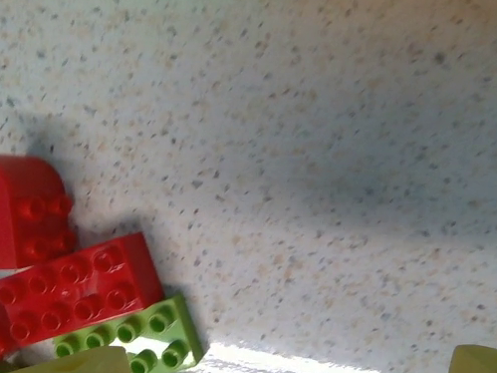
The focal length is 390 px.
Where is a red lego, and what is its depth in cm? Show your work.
Pixel: (20, 205)
Opposite edges: (14, 156), (28, 265)
Apparent span = sqrt((28 - 14)^2 + (265 - 156)^2) = 110 px
Physical span: about 4.6 cm
Distance from the camera = focal length * physical span / apparent span = 390 * 4.6 / 110 = 16.3 cm
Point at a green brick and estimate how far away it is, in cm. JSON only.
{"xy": [157, 336], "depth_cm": 16.9}
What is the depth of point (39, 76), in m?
0.18
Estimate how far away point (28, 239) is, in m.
0.16
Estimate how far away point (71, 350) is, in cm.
17.2
